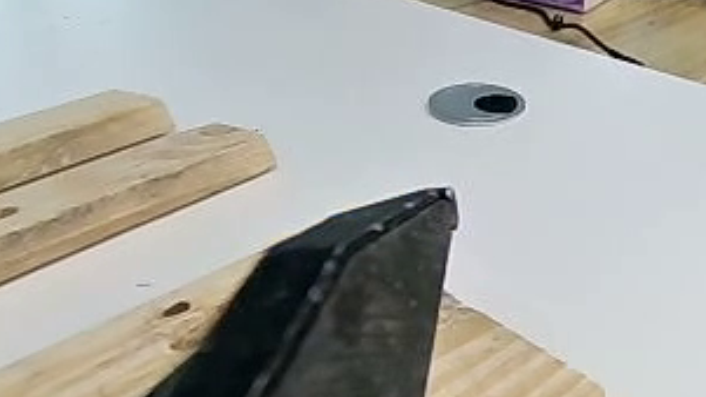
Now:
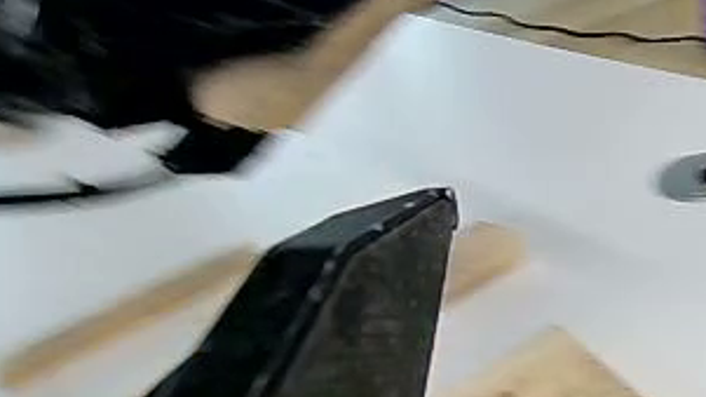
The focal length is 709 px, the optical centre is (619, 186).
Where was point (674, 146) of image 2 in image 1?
[447, 76]
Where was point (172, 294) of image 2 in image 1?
out of view
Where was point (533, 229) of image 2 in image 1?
[293, 139]
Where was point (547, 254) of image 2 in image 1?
[311, 164]
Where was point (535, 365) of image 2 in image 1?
hidden
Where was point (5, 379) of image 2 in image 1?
out of view
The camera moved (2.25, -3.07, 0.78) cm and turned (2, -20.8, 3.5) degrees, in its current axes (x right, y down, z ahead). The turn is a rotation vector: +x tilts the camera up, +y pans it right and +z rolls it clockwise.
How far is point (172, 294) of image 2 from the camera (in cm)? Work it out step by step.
In image 1: out of view, so can't triangulate
Depth: about 41.4 cm
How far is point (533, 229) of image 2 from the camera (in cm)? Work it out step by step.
In image 1: (293, 139)
Lens distortion: small
Corrected for the turn = (293, 139) rotated by (-2, 20.8, -3.5) degrees = (570, 178)
Disparity in y = 178 - 229 = -51 px
Pixels from centre = 178 - 186 = -8 px
Depth = (focal length * move down - pixels from centre * move ahead) / disparity = (709 * (-3.07) - (-8) * 0.78) / (-51) = (-2176.63 - (-6.24)) / (-51) = -2170.39 / (-51) = 42.6 cm
